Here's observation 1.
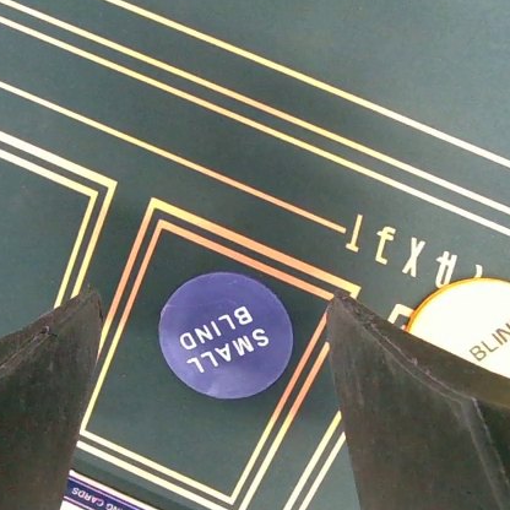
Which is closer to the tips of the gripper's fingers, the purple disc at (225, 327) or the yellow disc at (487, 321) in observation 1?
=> The purple disc.
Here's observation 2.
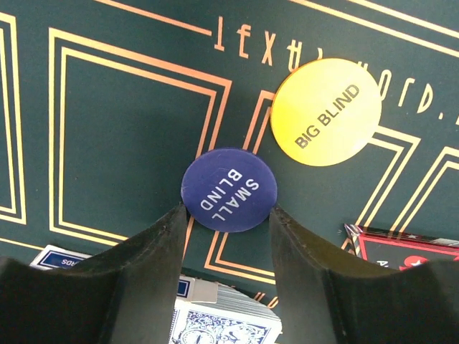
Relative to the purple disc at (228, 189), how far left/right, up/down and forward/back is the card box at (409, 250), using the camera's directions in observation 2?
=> Right: 9.7 centimetres, then down: 3.4 centimetres, then forward: 1.5 centimetres.
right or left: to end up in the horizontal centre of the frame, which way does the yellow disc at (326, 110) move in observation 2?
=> Left.
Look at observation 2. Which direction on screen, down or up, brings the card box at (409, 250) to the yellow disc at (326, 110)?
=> Up.
